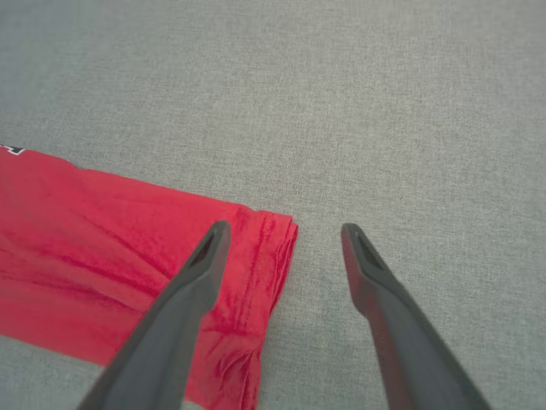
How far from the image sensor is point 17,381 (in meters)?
0.19

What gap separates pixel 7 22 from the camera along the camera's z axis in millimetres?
310

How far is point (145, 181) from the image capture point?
21.0cm

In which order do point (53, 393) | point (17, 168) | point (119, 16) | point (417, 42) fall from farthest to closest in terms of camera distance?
point (119, 16), point (417, 42), point (17, 168), point (53, 393)

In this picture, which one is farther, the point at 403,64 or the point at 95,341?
the point at 403,64

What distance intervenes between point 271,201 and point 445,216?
12.1 cm

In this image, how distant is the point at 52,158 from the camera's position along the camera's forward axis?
22.0cm

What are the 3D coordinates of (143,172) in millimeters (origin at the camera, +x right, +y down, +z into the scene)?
(-102, -26, 219)

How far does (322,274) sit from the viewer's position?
18.5 centimetres

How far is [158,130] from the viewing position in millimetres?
229

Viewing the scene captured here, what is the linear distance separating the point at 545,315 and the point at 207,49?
0.33 metres

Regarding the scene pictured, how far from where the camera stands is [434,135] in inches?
8.22

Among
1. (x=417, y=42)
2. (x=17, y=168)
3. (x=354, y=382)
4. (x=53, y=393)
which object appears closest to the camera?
(x=354, y=382)

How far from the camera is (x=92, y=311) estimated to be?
0.612 ft

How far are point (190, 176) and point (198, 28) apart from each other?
0.16 m

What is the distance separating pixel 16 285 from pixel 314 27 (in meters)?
0.32

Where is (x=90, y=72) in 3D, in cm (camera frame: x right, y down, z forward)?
(-17.4, -12.7, 26.0)

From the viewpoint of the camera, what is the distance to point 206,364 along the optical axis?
0.17 m

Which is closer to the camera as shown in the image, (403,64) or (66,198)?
(66,198)

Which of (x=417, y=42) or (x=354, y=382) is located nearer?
(x=354, y=382)

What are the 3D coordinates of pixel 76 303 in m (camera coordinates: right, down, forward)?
(-0.135, 0.068, 0.189)

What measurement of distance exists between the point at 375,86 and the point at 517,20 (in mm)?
170
